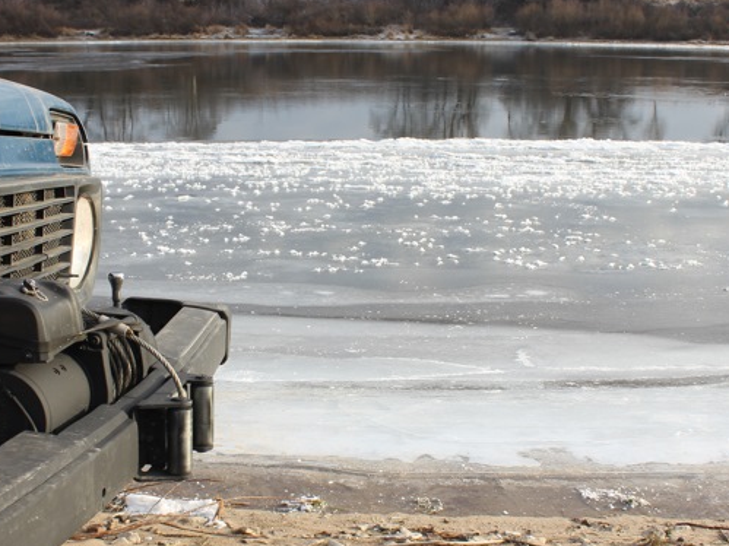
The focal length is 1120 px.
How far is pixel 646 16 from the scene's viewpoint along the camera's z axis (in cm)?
7656

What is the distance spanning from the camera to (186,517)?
3794mm

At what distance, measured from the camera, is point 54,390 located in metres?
2.46

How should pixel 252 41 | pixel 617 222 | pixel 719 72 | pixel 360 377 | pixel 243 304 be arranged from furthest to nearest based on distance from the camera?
pixel 252 41 > pixel 719 72 > pixel 617 222 > pixel 243 304 > pixel 360 377

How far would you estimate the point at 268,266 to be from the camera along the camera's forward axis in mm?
7659

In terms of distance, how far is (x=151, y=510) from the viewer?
3872 mm

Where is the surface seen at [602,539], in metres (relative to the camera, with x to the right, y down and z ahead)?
(0.76, 0.86, 3.67)

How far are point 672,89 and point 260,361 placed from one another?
25496mm

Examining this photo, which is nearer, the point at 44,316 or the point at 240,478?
the point at 44,316

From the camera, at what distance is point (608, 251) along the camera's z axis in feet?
27.9

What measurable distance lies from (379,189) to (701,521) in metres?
7.60

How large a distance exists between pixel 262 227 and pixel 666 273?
3.17m

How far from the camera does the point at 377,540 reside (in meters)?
3.58

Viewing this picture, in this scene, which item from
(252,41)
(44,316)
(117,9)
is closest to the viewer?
(44,316)

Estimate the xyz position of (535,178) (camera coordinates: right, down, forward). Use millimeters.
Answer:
(1842, -1022, 12304)

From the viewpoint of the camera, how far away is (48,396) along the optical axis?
2429 millimetres

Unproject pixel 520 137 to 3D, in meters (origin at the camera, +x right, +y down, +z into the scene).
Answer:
(2.44, -2.12, 17.78)

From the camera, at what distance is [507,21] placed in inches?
3184

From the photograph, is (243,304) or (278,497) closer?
(278,497)

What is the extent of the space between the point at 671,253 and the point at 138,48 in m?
45.1

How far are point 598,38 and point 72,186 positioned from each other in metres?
72.9

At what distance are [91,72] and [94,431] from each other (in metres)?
30.5
